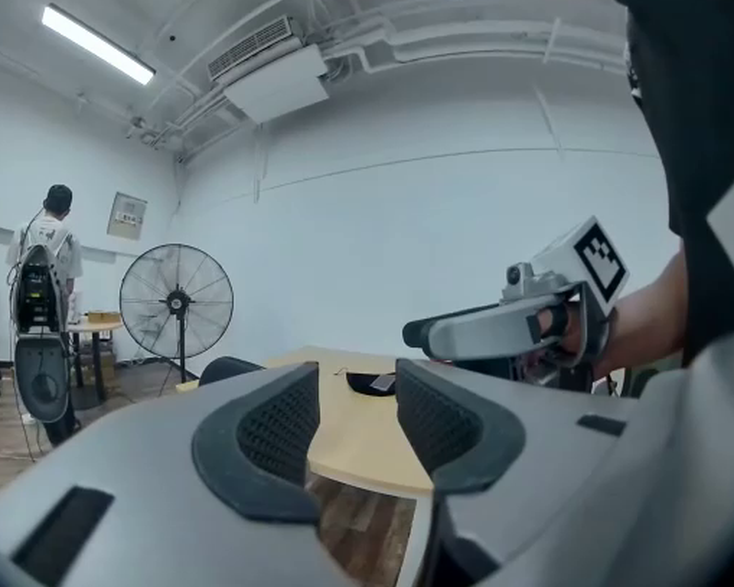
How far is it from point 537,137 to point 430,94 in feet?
3.187

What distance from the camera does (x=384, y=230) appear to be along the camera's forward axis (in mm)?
1542

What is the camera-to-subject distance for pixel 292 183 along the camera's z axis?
1.809m

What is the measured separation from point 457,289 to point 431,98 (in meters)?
1.630

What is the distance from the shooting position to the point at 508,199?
1269mm

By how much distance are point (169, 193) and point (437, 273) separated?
383.7cm

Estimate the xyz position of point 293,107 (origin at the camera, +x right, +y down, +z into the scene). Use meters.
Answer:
(-0.705, -1.771, 1.568)

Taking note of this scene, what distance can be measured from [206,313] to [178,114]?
8.989ft

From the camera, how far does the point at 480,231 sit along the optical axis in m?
1.338

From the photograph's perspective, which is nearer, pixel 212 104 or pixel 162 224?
pixel 212 104

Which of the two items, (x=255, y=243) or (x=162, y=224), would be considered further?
(x=162, y=224)

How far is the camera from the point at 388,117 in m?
1.518

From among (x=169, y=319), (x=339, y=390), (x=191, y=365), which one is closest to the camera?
(x=339, y=390)

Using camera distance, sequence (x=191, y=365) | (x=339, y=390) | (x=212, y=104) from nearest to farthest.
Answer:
(x=339, y=390), (x=212, y=104), (x=191, y=365)

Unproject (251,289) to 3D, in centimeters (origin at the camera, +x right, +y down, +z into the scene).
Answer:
(-109.8, -2.0, 193.1)

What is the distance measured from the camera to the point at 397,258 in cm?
151.7

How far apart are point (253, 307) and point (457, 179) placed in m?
2.059

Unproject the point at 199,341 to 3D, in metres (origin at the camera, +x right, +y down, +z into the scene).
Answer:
(-1.195, 0.380, 1.340)

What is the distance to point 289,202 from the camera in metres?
1.810

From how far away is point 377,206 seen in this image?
155.8 centimetres

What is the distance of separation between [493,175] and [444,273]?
2.634 ft

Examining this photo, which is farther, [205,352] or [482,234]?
[205,352]

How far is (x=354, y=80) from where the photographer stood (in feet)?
5.281
